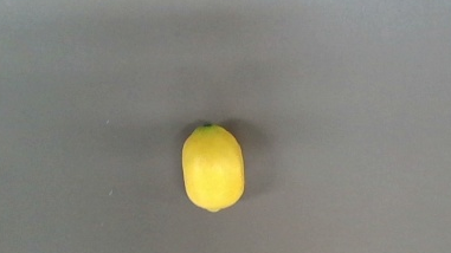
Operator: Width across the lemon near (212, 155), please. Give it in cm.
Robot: My estimate is 5.9 centimetres.
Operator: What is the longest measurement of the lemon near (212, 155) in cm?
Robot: 8.7 centimetres end to end.
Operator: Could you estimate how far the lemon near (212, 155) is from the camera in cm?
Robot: Around 43.7 centimetres.
